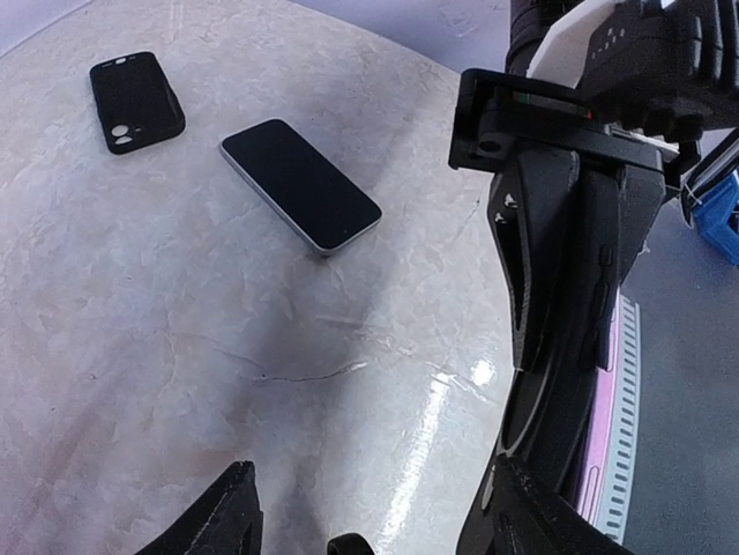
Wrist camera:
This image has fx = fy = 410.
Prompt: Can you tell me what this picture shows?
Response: A smartphone and a black phone case lie on a pale, marbled surface, with black robotic equipment in view.

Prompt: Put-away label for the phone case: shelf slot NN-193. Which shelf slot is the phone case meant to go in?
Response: Shelf slot NN-193.

Prompt: How far must the arm move sideways so the gripper is aligned with the black phone case located at 136,101 (inches)? Use signs: + is left.
Response: 8.8

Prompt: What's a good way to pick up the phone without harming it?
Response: Grip it gently by its side edges and avoid pressing on the screen.

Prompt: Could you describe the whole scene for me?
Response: A pale, marbled surface with a few crack-like lines holds a dark-screened phone and a separate black phone case. A black mechanical arm or gripper assembly stands on the right, and dark gripper tips show along the bottom edge. Something blue is partly visible at the far right.

